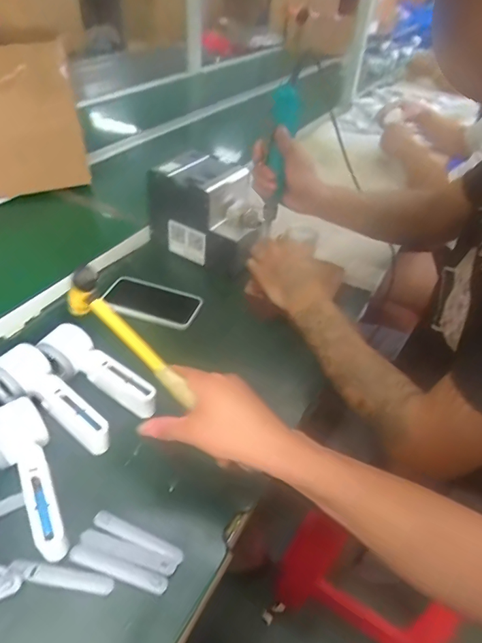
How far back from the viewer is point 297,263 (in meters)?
0.61

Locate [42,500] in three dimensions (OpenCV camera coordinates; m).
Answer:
(-0.185, 0.167, 0.404)

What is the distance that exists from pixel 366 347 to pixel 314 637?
857mm

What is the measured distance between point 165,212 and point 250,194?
0.15 metres

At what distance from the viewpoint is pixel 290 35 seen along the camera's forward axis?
7.435 ft

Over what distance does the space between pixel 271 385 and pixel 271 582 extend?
66.1 centimetres

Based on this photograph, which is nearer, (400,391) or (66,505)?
(66,505)

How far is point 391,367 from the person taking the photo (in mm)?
521

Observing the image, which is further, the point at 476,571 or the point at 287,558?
the point at 287,558

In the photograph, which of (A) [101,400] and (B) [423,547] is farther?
(A) [101,400]

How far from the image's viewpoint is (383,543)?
0.38 meters

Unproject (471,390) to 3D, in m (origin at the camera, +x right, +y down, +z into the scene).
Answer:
(0.214, 0.064, 0.403)

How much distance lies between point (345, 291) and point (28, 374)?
545mm

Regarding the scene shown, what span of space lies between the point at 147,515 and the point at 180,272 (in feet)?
1.49

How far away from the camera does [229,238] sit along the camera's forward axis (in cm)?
70.4

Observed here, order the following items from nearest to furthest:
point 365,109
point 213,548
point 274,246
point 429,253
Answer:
point 213,548 < point 274,246 < point 429,253 < point 365,109

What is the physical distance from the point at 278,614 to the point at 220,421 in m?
0.89

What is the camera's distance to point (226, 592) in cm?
103.6

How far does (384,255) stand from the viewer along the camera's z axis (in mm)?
826

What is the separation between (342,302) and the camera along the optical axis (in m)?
0.82

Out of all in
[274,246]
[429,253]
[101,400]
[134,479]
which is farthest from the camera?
[429,253]

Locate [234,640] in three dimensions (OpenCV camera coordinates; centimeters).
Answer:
(-1.5, 73.3, 99.6)

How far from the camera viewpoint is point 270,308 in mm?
664
